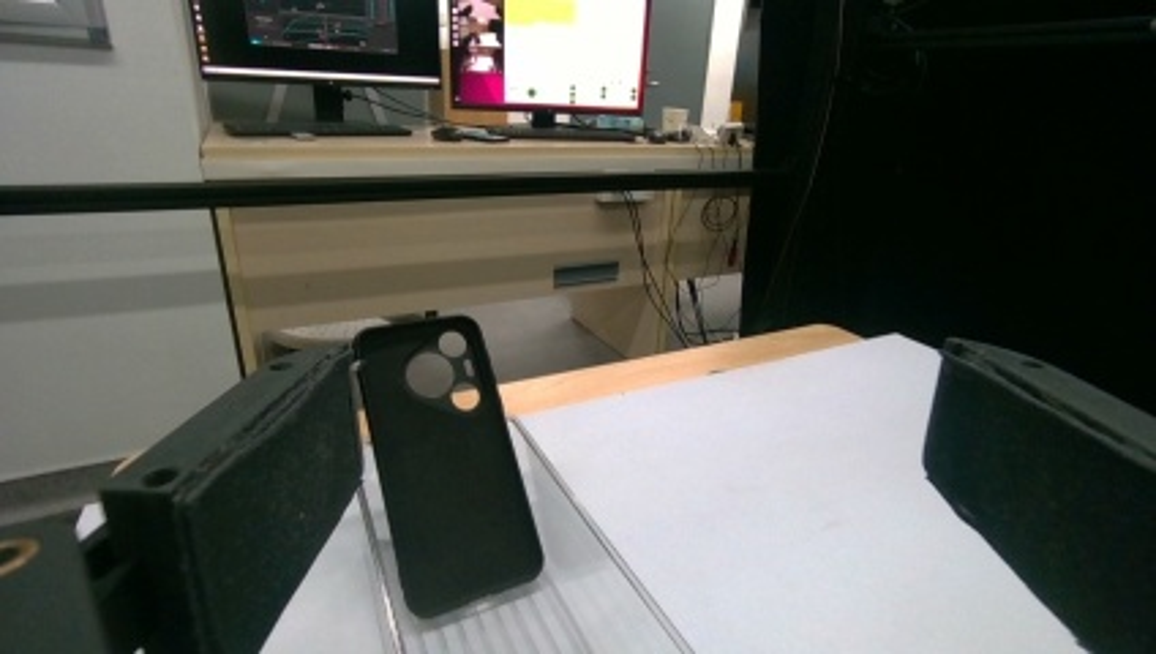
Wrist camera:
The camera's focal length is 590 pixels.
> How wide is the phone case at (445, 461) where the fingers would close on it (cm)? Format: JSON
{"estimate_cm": 7.6}
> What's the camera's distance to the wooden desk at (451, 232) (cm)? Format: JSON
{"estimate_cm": 149.7}
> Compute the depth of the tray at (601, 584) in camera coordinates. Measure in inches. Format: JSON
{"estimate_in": 10.9}
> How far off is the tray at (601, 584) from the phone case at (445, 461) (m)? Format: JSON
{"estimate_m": 0.118}
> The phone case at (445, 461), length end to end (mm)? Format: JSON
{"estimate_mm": 164}
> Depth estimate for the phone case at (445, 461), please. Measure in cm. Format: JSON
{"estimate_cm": 34.3}
